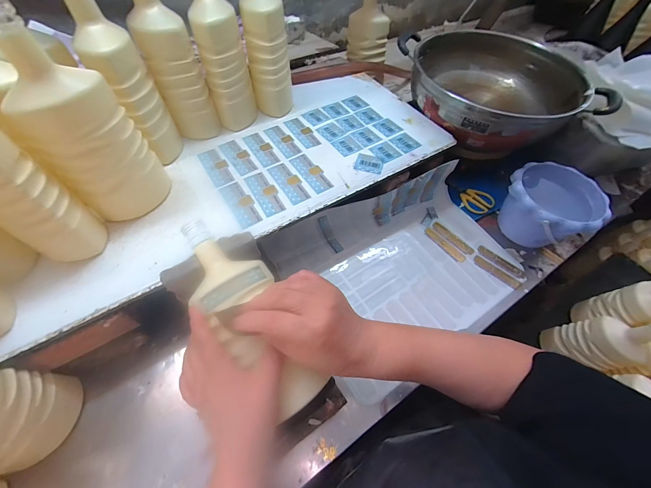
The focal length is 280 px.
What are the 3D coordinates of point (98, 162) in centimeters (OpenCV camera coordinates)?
(-27.4, -9.9, 33.7)

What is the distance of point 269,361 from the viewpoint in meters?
0.29

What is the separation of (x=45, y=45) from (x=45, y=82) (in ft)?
0.42

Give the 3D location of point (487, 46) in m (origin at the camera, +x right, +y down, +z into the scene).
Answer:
(0.338, -0.413, 0.582)

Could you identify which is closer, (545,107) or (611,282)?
(545,107)

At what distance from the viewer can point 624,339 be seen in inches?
21.18

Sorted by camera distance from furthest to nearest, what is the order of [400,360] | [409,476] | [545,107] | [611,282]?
[611,282], [545,107], [400,360], [409,476]

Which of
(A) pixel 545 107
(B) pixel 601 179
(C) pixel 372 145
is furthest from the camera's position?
(B) pixel 601 179

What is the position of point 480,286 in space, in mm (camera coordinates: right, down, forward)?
(281, 77, 507)

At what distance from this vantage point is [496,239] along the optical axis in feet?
1.87

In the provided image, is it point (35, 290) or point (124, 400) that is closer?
point (35, 290)

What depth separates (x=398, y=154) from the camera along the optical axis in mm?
497

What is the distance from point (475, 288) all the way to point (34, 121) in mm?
643

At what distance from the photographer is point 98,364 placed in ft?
1.36

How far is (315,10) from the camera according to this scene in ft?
2.74

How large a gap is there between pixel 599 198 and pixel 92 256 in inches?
31.93

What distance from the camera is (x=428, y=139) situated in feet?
1.70

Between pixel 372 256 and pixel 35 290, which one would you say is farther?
pixel 372 256

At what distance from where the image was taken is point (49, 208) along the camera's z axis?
0.31 metres

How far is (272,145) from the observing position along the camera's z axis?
507 mm

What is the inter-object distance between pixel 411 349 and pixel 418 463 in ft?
0.32

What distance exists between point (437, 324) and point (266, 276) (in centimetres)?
29.4
